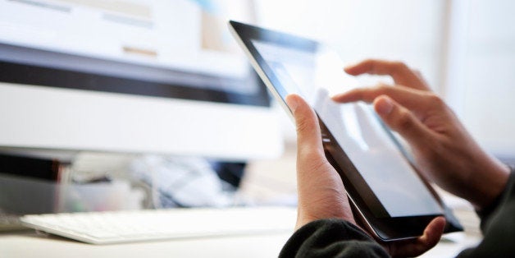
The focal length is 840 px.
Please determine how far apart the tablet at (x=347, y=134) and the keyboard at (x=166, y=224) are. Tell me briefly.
Best guess: 17.4 cm.

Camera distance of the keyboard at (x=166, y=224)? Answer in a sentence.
I'd say 72.0 cm.

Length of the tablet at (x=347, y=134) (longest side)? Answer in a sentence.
I'd say 25.8 cm.

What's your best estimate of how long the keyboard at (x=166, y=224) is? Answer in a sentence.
My estimate is 23.2 cm.

